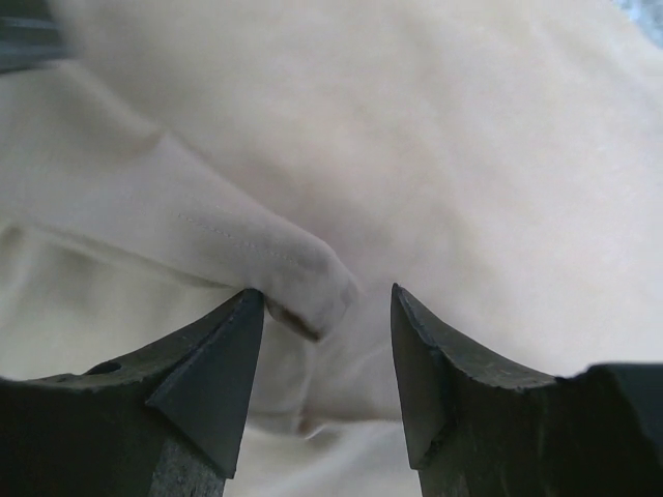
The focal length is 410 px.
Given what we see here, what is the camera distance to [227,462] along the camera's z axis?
10.5 cm

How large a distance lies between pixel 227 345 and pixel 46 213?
3.25 inches

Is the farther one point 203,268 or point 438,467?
point 203,268

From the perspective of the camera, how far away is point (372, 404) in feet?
0.578

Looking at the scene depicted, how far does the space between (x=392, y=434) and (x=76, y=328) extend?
5.29 inches

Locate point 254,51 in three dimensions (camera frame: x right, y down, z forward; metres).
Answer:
(-0.032, -0.074, 0.153)

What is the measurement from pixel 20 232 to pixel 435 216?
15.5cm

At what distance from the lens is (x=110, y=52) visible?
14.2 centimetres

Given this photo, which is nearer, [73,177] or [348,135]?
[73,177]

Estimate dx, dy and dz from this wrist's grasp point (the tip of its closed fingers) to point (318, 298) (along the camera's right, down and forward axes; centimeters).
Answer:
(-0.3, 0.2, 1.0)

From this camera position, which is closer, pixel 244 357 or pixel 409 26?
pixel 244 357

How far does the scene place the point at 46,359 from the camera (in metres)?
0.145

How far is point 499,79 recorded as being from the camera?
0.177 metres

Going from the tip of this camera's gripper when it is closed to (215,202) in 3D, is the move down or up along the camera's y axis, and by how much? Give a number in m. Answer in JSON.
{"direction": "up", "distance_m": 0.035}

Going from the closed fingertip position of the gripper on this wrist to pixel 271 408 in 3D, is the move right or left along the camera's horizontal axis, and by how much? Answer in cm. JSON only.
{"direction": "left", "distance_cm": 2.2}

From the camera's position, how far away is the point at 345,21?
160mm

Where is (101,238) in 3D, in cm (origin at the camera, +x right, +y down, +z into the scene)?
(-8.2, -0.3, 13.9)

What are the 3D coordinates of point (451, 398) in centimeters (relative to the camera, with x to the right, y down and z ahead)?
(1.8, 2.5, 6.8)

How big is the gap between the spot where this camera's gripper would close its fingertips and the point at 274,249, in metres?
0.026

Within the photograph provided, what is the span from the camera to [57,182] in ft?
0.443

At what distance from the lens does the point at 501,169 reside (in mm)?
181

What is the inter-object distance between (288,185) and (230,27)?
6.2cm

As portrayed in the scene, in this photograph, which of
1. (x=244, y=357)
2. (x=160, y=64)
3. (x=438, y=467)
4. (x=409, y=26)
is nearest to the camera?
(x=438, y=467)

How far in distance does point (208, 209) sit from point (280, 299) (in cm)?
4.3

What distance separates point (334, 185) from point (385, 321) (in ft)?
0.201

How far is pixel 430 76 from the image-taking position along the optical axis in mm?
170

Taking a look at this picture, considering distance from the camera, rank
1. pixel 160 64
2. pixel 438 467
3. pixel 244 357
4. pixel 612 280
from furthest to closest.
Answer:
pixel 612 280 > pixel 160 64 > pixel 244 357 > pixel 438 467
